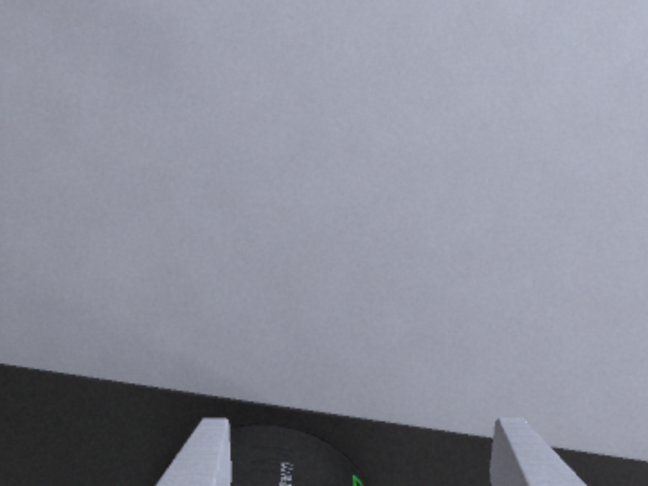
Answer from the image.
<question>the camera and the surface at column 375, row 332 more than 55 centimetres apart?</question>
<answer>Nope.</answer>
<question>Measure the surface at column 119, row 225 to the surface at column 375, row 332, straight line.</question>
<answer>The real-world distance between the surface at column 119, row 225 and the surface at column 375, row 332 is approximately 8.2 centimetres.</answer>
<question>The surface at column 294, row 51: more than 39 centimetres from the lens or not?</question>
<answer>Nope.</answer>
